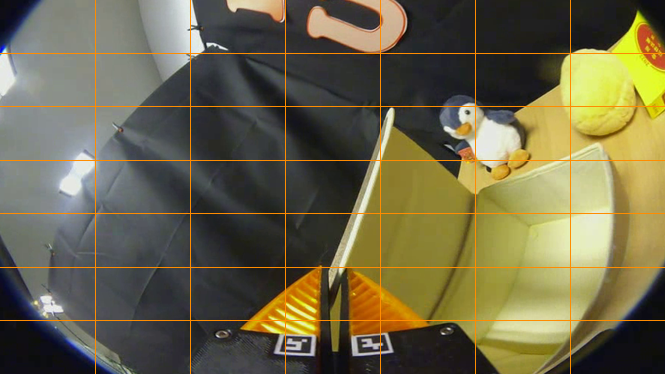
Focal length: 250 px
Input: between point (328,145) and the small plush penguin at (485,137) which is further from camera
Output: point (328,145)
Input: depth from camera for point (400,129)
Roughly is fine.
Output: 96 cm
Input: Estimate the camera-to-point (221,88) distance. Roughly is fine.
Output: 107 cm
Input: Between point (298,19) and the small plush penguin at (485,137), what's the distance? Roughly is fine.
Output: 73 cm
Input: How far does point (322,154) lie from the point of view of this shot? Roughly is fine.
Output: 100 cm
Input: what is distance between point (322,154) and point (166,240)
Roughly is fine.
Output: 75 cm
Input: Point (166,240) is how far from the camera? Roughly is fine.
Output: 77 cm
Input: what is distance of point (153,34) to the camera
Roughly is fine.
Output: 132 cm
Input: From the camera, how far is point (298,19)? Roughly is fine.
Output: 65 cm
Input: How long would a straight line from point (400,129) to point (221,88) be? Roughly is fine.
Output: 91 cm
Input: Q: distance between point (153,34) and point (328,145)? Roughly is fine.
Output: 211 cm
